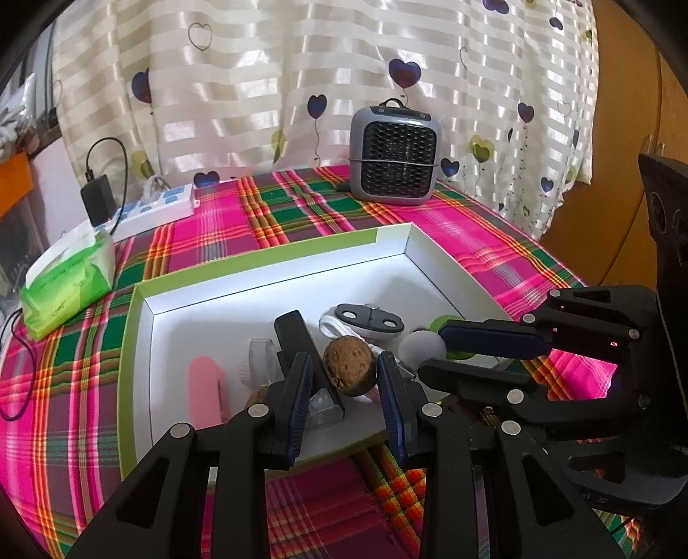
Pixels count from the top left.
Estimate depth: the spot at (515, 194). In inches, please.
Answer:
28.0 inches
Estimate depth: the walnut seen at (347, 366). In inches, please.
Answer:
4.3 inches
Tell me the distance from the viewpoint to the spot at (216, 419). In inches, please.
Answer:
4.3 inches
